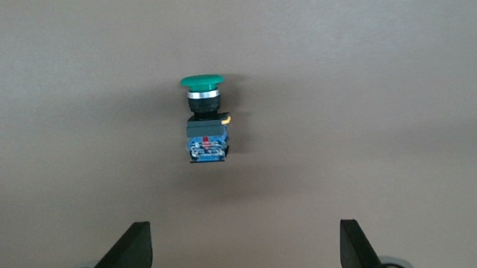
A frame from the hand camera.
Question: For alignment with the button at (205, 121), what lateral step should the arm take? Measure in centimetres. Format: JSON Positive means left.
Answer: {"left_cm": 4.2}

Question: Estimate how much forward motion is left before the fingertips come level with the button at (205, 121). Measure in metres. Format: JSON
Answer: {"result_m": 0.127}

